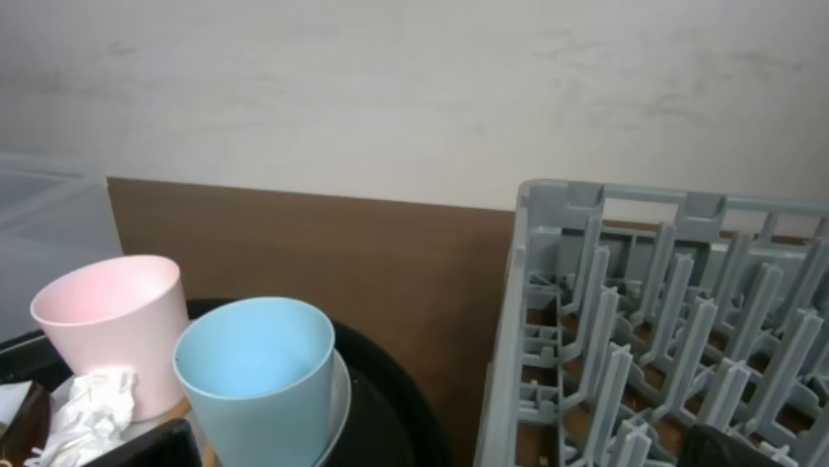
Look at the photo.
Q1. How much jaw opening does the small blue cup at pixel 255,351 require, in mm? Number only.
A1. 67

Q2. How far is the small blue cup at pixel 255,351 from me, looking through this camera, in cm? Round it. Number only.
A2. 28

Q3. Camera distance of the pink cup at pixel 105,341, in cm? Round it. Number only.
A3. 26

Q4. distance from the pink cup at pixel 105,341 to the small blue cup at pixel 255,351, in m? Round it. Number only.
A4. 0.08

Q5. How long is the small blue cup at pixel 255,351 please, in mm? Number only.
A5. 94

